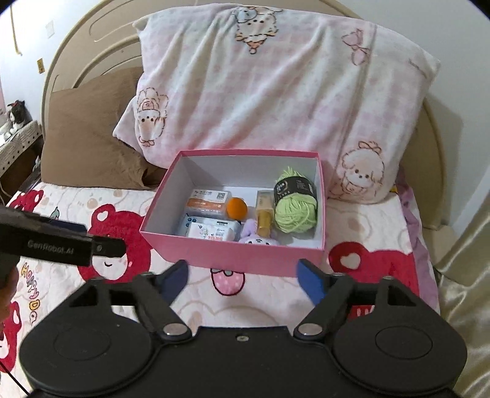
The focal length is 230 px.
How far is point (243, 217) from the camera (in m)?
0.448
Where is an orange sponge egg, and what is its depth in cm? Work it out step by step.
Location: (237, 209)
Edges: (234, 219), (240, 198)
Apparent size = √((240 − 234)² + (219 − 198)²) = 22 px
Actual size ≈ 4.1 cm
Distance = focal length × actual size / apparent size = 230 × 4.1 / 22 = 42.9 cm
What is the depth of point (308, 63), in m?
0.333
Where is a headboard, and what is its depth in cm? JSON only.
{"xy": [103, 43], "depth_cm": 46.2}
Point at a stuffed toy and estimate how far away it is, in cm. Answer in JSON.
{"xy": [249, 235], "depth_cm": 40.0}
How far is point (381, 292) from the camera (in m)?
0.072
